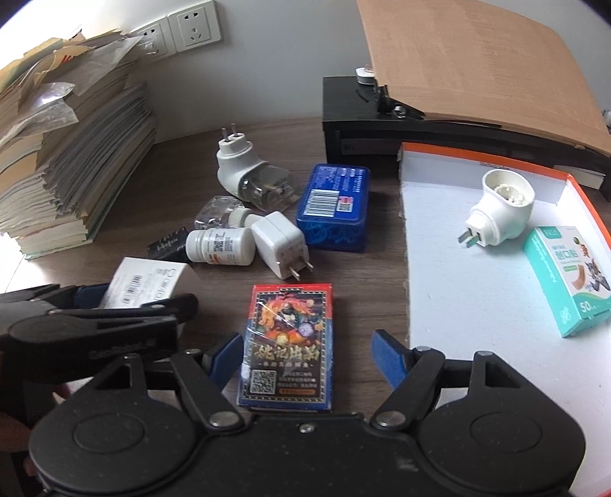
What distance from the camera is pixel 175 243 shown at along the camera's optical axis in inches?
9.93

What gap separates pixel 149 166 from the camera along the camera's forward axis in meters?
0.421

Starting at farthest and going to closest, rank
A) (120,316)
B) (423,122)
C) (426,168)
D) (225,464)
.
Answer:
(426,168) → (423,122) → (120,316) → (225,464)

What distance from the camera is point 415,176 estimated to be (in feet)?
0.955

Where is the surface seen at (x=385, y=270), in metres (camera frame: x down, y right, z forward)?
(0.002, 0.066, 0.232)

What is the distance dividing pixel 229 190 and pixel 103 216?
219 mm

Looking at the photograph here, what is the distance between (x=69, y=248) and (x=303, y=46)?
18.82 inches

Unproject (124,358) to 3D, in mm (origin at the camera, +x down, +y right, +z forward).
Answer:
(30, -59, 76)

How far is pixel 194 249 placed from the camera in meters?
0.238

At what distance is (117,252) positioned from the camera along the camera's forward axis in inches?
11.49

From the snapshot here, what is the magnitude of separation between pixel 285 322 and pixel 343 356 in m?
0.047

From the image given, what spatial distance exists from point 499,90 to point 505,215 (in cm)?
17.8

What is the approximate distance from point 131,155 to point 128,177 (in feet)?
0.137

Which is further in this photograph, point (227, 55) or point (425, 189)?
point (227, 55)

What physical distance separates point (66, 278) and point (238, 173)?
0.271 m

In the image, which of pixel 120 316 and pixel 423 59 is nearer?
pixel 120 316

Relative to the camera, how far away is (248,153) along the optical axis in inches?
11.08

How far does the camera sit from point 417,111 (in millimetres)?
227

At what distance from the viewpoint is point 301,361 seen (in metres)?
0.173

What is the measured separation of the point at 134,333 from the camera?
10.6cm

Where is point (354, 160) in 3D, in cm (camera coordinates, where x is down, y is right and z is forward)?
(-13.6, 6.2, 33.9)

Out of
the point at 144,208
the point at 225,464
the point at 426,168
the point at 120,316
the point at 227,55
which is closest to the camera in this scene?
the point at 225,464

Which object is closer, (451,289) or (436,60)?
(451,289)
